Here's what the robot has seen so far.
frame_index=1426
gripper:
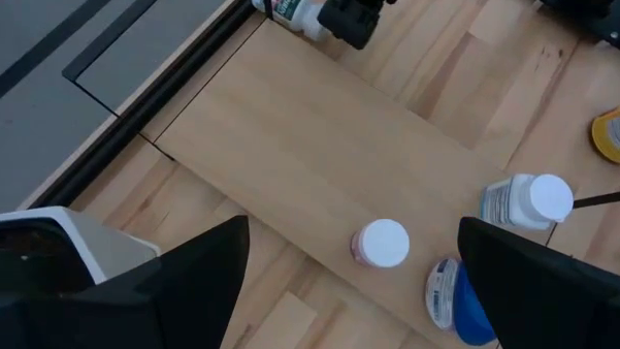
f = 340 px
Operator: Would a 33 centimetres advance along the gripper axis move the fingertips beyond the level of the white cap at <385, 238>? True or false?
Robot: true
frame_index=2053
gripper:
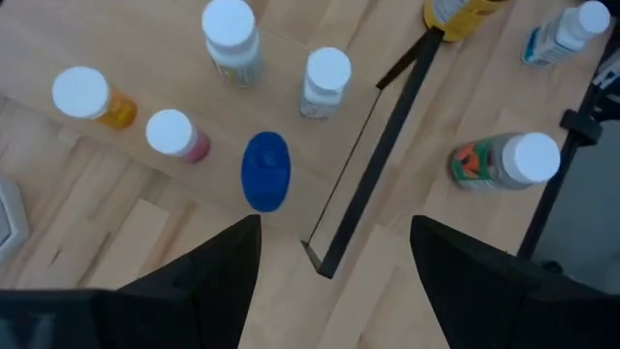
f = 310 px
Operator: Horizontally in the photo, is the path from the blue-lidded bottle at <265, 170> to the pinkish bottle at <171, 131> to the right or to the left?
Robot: left
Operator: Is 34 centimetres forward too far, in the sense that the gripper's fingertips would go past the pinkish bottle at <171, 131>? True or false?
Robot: true
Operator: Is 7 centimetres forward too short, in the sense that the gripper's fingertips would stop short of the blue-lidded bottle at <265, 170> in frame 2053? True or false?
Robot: true
